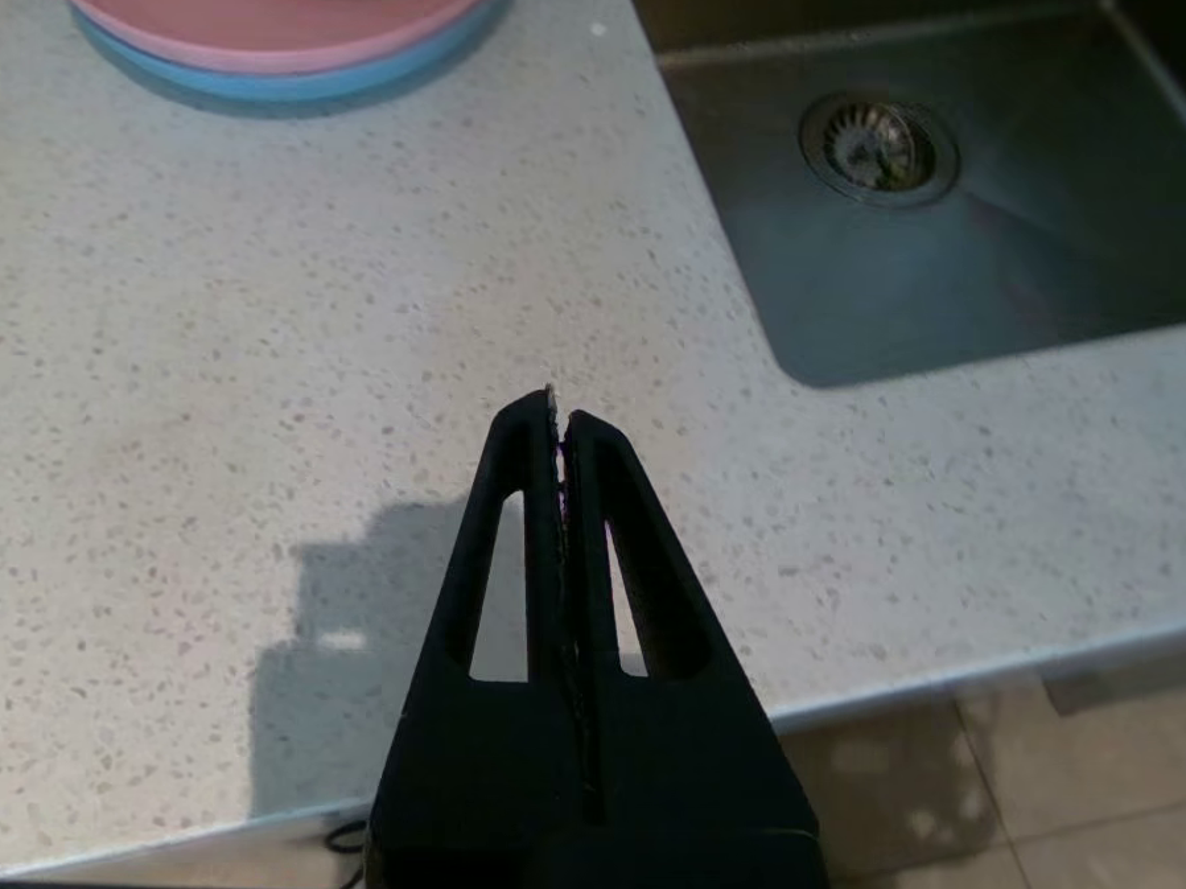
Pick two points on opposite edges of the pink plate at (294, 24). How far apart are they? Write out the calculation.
Actual size ≈ 13.8 cm
Edges: (98, 24), (447, 24)
Size in pixels = 447 − 98 = 349 px
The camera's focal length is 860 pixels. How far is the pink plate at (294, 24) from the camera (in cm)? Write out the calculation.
Distance = focal length × actual size / size in pixels = 860 × 13.8 / 349 = 34.0 cm
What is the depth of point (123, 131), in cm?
36.1
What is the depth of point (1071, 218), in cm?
61.5
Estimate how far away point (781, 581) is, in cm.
27.6
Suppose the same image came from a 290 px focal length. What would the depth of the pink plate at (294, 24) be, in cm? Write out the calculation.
Distance = focal length × actual size / size in pixels = 290 × 13.8 / 349 = 11.5 cm
